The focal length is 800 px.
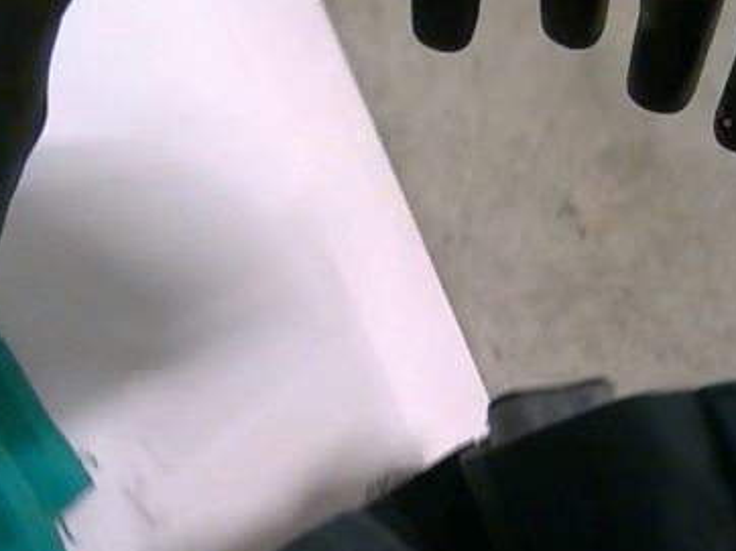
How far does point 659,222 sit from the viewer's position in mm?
546

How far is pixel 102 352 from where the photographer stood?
24.6 centimetres

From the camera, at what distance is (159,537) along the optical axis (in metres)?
0.24

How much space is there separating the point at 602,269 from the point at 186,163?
339mm

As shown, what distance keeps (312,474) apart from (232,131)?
6.34 inches

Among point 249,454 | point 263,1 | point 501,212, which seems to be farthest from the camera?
point 501,212

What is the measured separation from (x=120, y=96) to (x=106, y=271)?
0.08 m

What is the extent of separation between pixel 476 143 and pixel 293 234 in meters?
0.22

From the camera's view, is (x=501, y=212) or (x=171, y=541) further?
(x=501, y=212)

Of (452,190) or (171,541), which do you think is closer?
(171,541)

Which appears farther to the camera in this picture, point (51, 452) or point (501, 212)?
point (501, 212)

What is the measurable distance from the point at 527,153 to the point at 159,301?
0.35m

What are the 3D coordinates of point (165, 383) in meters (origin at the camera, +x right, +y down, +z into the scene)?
(-0.066, 0.036, 0.267)

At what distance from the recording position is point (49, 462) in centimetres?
21.1

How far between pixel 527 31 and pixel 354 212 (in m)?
0.18

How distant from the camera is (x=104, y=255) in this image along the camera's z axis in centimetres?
26.4

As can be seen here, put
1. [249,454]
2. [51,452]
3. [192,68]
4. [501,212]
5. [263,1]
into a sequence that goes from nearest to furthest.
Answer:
1. [51,452]
2. [249,454]
3. [192,68]
4. [263,1]
5. [501,212]

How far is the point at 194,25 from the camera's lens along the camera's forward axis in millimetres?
383

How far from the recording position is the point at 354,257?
0.46m

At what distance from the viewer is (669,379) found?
0.56 m

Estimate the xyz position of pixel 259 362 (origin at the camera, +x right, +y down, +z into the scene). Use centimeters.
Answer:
(-4.3, 3.5, 32.4)

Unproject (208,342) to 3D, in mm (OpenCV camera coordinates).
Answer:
(-58, 25, 297)

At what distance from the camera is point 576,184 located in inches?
21.97
